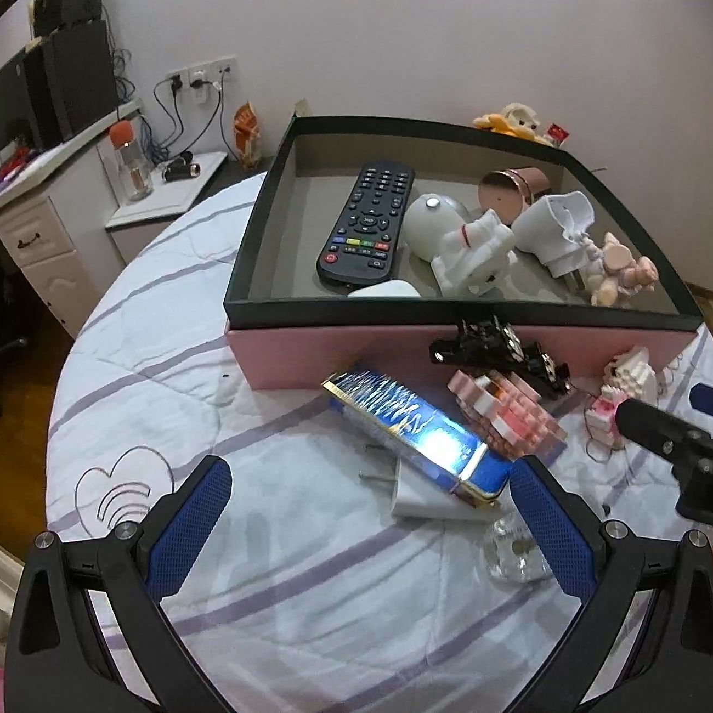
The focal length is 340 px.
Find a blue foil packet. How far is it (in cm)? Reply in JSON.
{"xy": [392, 414], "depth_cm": 12.5}
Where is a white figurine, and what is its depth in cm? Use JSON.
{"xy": [550, 231], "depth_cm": 18.8}
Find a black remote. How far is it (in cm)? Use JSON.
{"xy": [358, 253], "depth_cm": 19.5}
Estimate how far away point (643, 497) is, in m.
0.13
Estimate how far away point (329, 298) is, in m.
0.12
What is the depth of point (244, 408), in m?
0.15
